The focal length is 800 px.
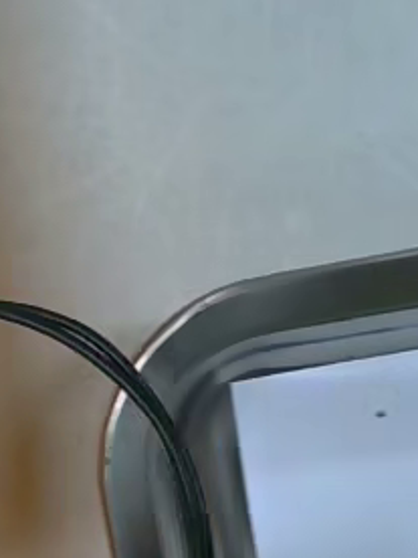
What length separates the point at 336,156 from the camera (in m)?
0.19

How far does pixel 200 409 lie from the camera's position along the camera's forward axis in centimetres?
18.2

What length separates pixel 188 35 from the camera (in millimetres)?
191

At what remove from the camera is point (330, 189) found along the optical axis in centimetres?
19.3

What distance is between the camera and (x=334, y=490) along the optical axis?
7.46 inches

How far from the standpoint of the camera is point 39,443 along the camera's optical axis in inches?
7.35

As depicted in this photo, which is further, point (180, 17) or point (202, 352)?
point (180, 17)

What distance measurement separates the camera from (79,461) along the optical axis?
0.19 m

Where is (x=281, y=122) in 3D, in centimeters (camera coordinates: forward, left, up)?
(19.2, -1.7, 3.6)

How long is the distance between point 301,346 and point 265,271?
0.065 feet

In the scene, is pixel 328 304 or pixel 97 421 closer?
pixel 328 304

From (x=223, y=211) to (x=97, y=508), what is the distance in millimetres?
77

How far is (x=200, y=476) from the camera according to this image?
184mm

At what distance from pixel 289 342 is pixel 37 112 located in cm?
8.0

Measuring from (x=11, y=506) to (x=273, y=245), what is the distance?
8.9 cm

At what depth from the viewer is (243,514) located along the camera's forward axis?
7.36 inches

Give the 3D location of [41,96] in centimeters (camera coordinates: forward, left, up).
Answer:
(18.9, 3.9, 4.2)

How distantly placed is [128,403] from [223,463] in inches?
1.50

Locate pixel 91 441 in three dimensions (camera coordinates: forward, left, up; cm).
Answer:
(18.8, 2.8, -3.9)

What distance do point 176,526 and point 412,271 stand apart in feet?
0.24
